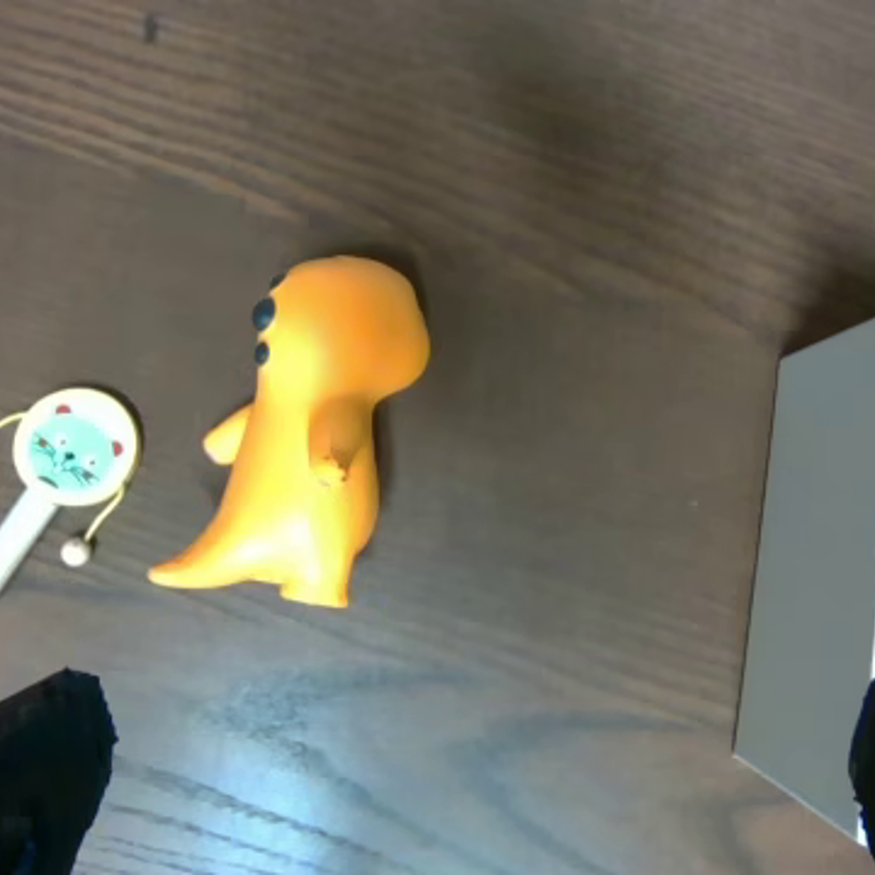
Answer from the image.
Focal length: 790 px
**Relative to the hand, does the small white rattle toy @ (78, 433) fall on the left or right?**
I'm going with left.

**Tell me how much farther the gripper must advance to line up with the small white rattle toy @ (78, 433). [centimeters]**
Close to 23.1 cm.

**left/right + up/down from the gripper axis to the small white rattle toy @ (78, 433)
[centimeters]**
It's 16.8 cm left and 7.4 cm down in the gripper's frame.

